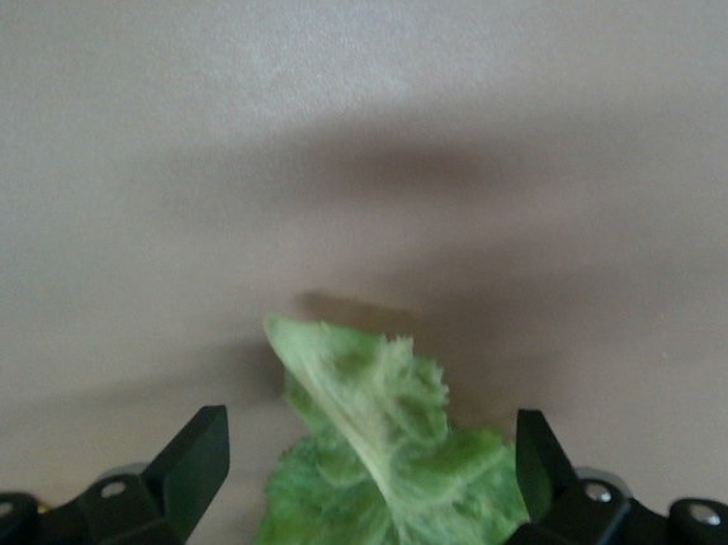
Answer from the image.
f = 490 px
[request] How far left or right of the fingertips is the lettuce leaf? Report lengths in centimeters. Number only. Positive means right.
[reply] +0.1
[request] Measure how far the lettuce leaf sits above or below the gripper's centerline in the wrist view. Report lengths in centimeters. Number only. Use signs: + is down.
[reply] +2.8
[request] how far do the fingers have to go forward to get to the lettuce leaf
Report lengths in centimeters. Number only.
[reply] 1.4
